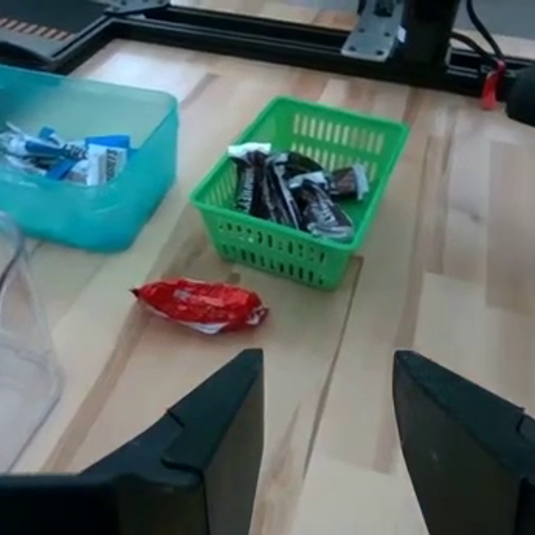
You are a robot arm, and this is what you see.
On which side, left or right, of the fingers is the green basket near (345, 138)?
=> right
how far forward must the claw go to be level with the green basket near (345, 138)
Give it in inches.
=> 12.8
